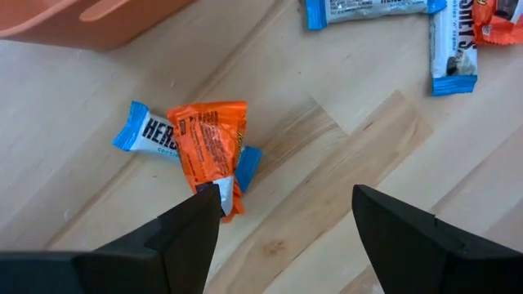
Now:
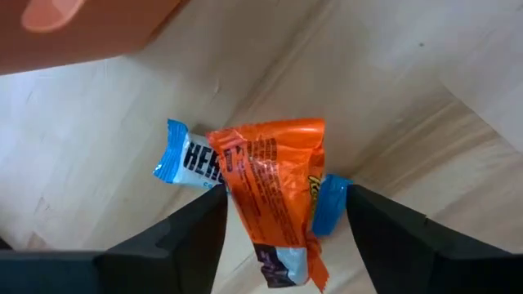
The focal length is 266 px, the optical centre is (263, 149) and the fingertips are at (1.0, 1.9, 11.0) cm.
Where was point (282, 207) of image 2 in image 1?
[219, 150]
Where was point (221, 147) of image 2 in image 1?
[178, 118]
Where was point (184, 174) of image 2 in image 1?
[141, 142]
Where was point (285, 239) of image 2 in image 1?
[220, 173]
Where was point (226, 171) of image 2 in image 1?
[180, 134]
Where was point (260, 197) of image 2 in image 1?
[205, 147]
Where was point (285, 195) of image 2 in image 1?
[222, 142]
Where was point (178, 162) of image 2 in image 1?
[137, 133]
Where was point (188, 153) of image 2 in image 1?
[147, 126]
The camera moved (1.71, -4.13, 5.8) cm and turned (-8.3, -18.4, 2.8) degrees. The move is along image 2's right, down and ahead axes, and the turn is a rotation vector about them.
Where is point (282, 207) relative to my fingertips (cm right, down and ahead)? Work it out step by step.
Match in image 1: (219, 150)
Lens distortion: small
With the camera's turn undone = (219, 150) rotated by (8.3, 18.4, -2.8) degrees = (304, 111)
Shift in y = 111 − 207 = -96 px
Pixels from centre = 111 − 149 = -38 px
Depth = (focal length × move down − pixels from centre × move ahead) ÷ shift = (266 × (-4.13) − (-38) × 5.8) ÷ (-96) = (-1098.58 − (-220.4)) ÷ (-96) = -878.18 ÷ (-96) = 9.1 cm
Right of the camera = (x − centre x) × depth ÷ focal length = (282 − 263) × 9.1 ÷ 266 = 0.7 cm
Down from the camera = (y − centre y) × depth ÷ focal length = (207 − 149) × 9.1 ÷ 266 = 2.0 cm
Offset = (right, down, depth) − fingertips = (0.7, 2.0, 9.1) − (1.0, 1.9, 11.0) = (-0.3, 0.1, -1.9) cm
Is that point where the fingertips would close? yes
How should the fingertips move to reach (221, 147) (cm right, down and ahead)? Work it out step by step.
Match in image 1: (178, 118)
Lens distortion: small
With the camera's turn undone = (178, 118) rotated by (8.3, 18.4, -2.8) degrees = (263, 82)
Shift in y = 82 − 147 = -65 px
Pixels from centre = 82 − 149 = -67 px
Depth = (focal length × move down − pixels from centre × move ahead) ÷ shift = (266 × (-4.13) − (-67) × 5.8) ÷ (-65) = (-1098.58 − (-388.6)) ÷ (-65) = -709.98 ÷ (-65) = 10.9 cm
Right of the camera = (x − centre x) × depth ÷ focal length = (221 − 263) × 10.9 ÷ 266 = -1.7 cm
Down from the camera = (y − centre y) × depth ÷ focal length = (147 − 149) × 10.9 ÷ 266 = -0.1 cm
Offset = (right, down, depth) − fingertips = (-1.7, -0.1, 10.9) − (1.0, 1.9, 11.0) = (-2.7, -2.0, -0.1) cm
Is that point where the fingertips would close? no
